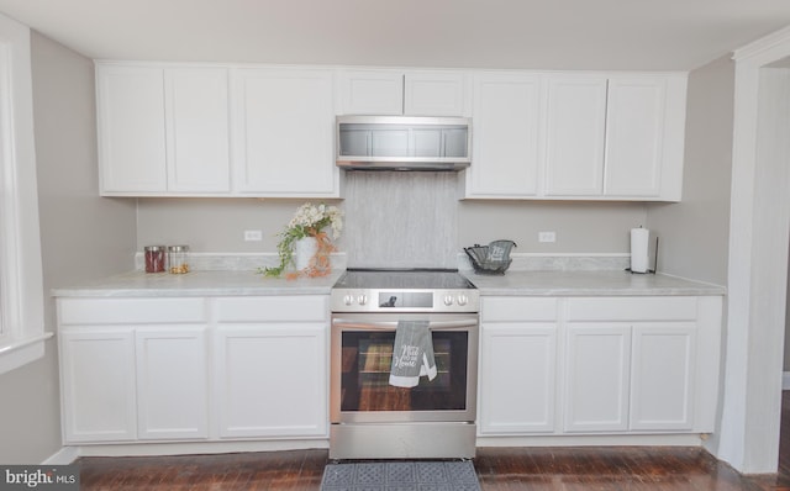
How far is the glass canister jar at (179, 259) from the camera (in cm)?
289.6
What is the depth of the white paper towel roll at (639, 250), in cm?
296.3
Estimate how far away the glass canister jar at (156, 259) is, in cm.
284.6
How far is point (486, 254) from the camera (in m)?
2.861
